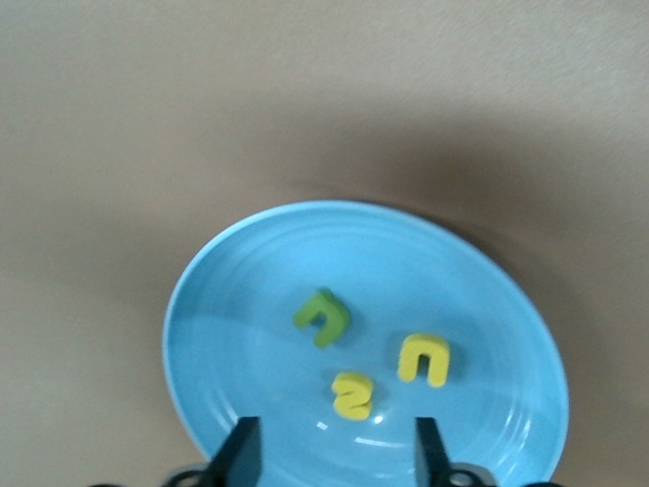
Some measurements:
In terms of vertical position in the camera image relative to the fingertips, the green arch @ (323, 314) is further up.
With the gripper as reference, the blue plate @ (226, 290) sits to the left.
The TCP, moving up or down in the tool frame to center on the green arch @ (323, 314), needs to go 1.5 in up.
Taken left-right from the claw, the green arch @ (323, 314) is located 0.4 in left.
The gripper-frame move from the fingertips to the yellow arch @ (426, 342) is 1.5 in right, 1.0 in up and 1.6 in forward.
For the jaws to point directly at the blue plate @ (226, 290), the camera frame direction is up.
